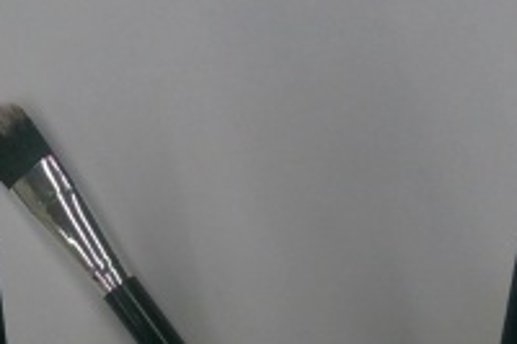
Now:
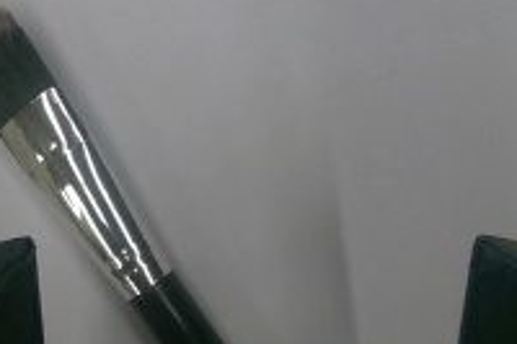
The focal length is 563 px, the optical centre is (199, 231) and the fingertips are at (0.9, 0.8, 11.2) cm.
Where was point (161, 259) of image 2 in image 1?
[125, 267]
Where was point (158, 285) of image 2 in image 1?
[125, 285]
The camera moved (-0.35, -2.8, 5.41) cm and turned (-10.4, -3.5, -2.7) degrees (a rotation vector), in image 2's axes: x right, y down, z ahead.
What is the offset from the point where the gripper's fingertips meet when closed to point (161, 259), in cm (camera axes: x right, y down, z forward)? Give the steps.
Match in image 1: (125, 267)
Lens distortion: small
Corrected for the turn = (125, 267) rotated by (10.4, 3.5, 2.7) degrees = (160, 162)
Disparity in y = 162 − 259 = -97 px
Pixels from centre = 162 − 231 = -69 px
Depth = (focal length × move down − pixels from centre × move ahead) / disparity = (563 × (-2.8) − (-69) × 5.41) / (-97) = (-1576.4 − (-373.29)) / (-97) = -1203.11 / (-97) = 12.4 cm
Right of the camera = (x − centre x) × depth / focal length = (161 − 199) × 12.4 / 563 = -0.8 cm
Down from the camera = (y − centre y) × depth / focal length = (259 − 231) × 12.4 / 563 = 0.6 cm
From the fingertips = (right, down, depth) − fingertips = (-0.8, 0.6, 12.4) − (0.9, 0.8, 11.2) = (-1.7, -0.2, 1.2) cm
Between the fingers? maybe
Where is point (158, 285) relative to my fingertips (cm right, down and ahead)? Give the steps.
Match in image 1: (125, 285)
Lens distortion: small
Corrected for the turn = (125, 285) rotated by (10.4, 3.5, 2.7) degrees = (160, 180)
Disparity in y = 180 − 285 = -105 px
Pixels from centre = 180 − 231 = -51 px
Depth = (focal length × move down − pixels from centre × move ahead) / disparity = (563 × (-2.8) − (-51) × 5.41) / (-105) = (-1576.4 − (-275.91)) / (-105) = -1300.49 / (-105) = 12.4 cm
Right of the camera = (x − centre x) × depth / focal length = (158 − 199) × 12.4 / 563 = -0.9 cm
Down from the camera = (y − centre y) × depth / focal length = (285 − 231) × 12.4 / 563 = 1.2 cm
From the fingertips = (right, down, depth) − fingertips = (-0.9, 1.2, 12.4) − (0.9, 0.8, 11.2) = (-1.8, 0.4, 1.2) cm
Between the fingers? maybe
